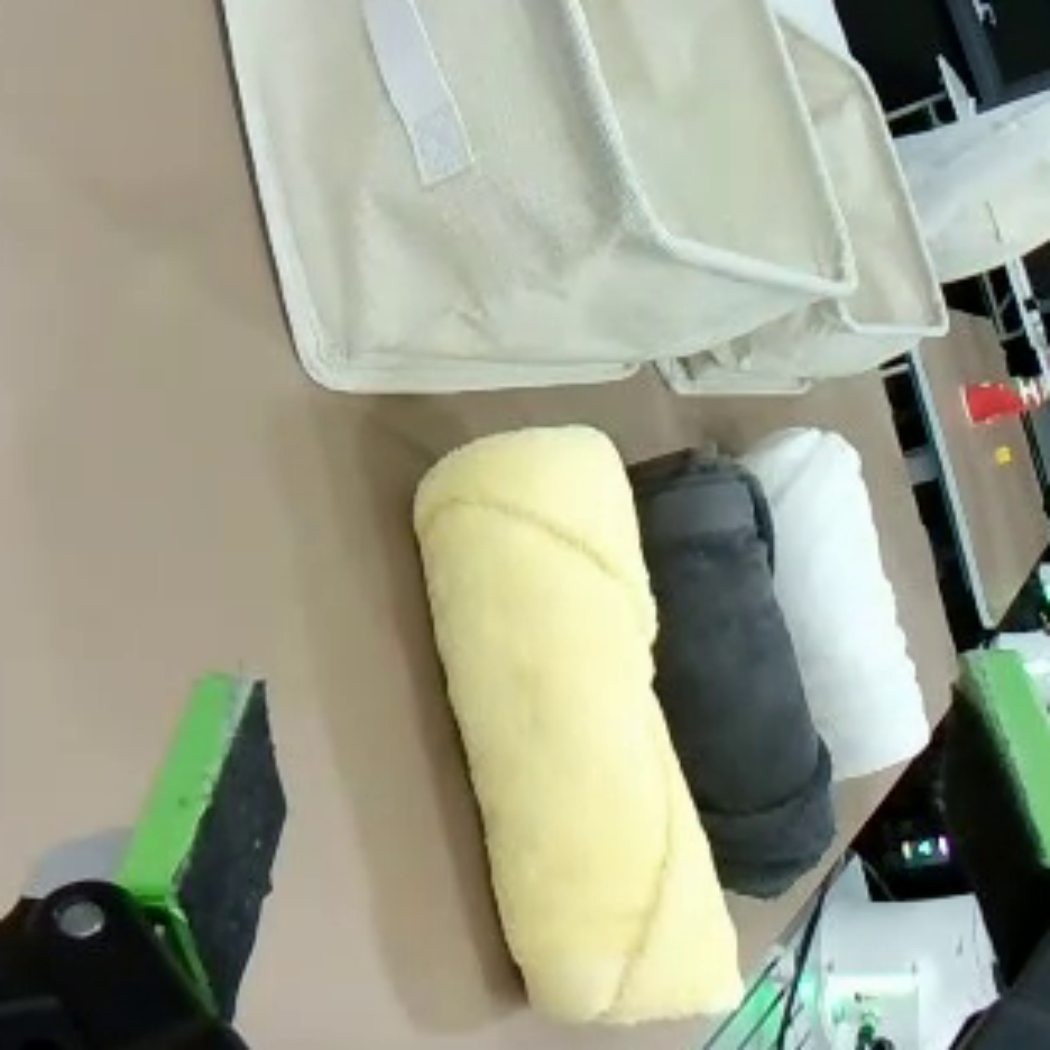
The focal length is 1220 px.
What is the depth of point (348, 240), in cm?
41.2
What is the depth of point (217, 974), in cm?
10.7
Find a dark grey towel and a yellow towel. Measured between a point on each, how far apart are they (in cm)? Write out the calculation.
Dark grey towel: at (725, 664), depth ≈ 52.7 cm
Yellow towel: at (607, 890), depth ≈ 38.5 cm
Difference in the image plane ≈ 6.9 cm
Depth difference = 52.7 - 38.5 = 14.2 cm
Straight-line distance = sqrt(difference in the image plane^2 + depth difference^2) = sqrt(6.9^2 + 14.2^2) = 15.8 cm
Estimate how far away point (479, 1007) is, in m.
0.386
